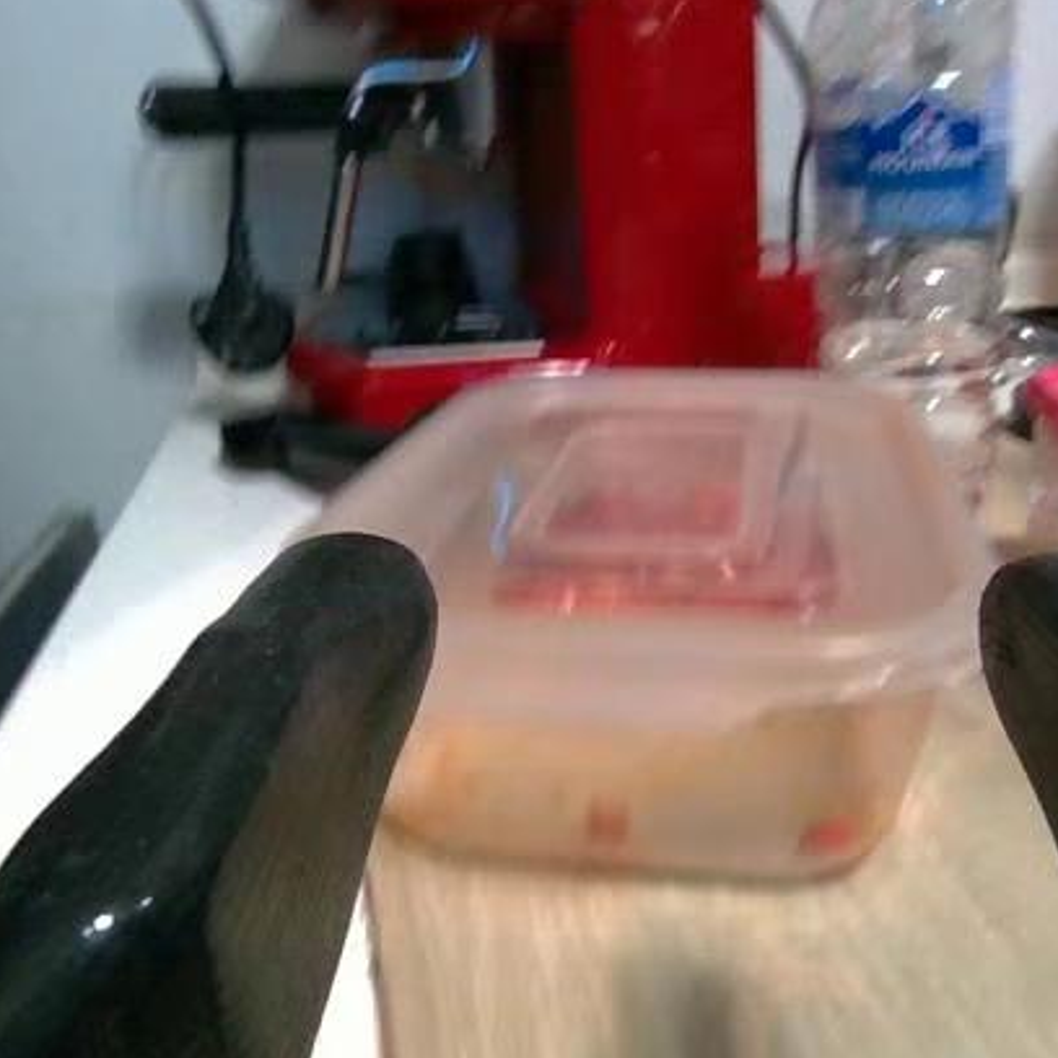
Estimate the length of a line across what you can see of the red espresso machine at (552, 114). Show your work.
Actual span ≈ 18.1 cm
Edge pixels: (337, 140), (755, 91)
Apparent span = √((755 - 337)² + (140 - 91)²) = 421 px
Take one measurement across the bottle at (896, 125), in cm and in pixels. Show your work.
Actual span ≈ 5.9 cm
Edge pixels: (812, 125), (1007, 125)
Apparent span = 1007 - 812 = 195 px
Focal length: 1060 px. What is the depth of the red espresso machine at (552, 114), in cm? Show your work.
Depth = focal length × actual span / apparent span = 1060 × 18.1 / 421 = 45.6 cm
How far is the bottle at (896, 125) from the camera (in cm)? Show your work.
Depth = focal length × actual span / apparent span = 1060 × 5.9 / 195 = 32.1 cm
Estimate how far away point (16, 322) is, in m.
0.61
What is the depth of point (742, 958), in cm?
17.9
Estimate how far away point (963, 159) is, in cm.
32.2
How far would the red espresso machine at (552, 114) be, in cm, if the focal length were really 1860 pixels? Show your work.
Depth = focal length × actual span / apparent span = 1860 × 18.1 / 421 = 80.0 cm
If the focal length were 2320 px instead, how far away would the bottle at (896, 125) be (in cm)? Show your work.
Depth = focal length × actual span / apparent span = 2320 × 5.9 / 195 = 70.2 cm
